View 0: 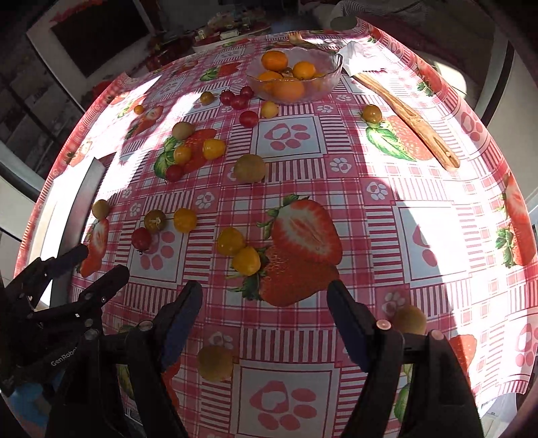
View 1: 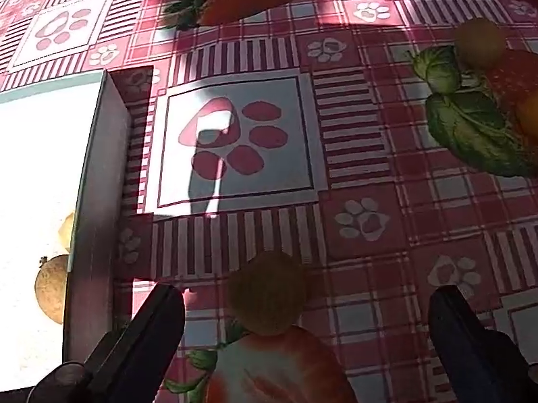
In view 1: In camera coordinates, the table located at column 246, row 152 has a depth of 17.3 cm.
